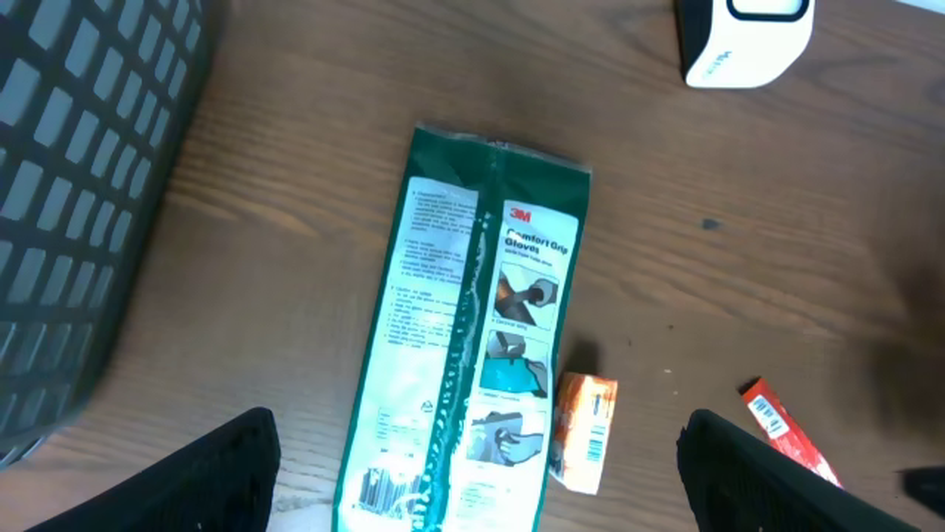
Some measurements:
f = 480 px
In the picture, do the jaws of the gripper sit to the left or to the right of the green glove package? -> right
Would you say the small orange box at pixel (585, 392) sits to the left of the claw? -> no
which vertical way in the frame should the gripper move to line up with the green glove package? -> down
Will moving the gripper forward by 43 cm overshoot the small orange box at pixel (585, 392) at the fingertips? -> yes
